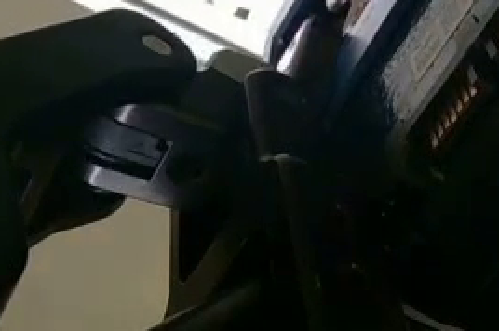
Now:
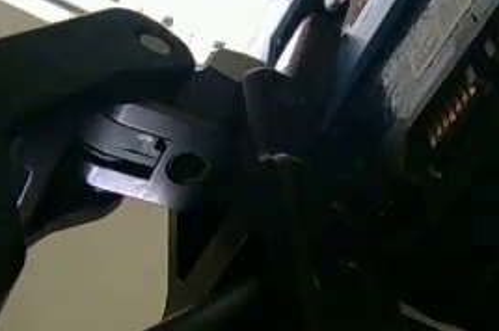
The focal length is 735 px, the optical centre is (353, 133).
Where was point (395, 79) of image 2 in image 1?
moved
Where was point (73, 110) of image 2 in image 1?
on the gripper
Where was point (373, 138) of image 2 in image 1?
on the gripper
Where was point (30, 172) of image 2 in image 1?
on the gripper
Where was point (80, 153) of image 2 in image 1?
on the gripper
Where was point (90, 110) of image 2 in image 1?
on the gripper
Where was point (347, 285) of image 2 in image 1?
on the gripper
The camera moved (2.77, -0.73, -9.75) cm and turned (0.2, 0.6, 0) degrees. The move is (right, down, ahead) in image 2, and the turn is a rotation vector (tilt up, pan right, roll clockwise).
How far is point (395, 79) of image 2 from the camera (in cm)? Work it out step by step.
Match in image 1: it moved, so can't triangulate
Depth by eye ≈ 11.1 cm
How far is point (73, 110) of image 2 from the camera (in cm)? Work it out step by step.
Match in image 1: it moves with the camera, so can't triangulate
Depth by eye ≈ 8.9 cm
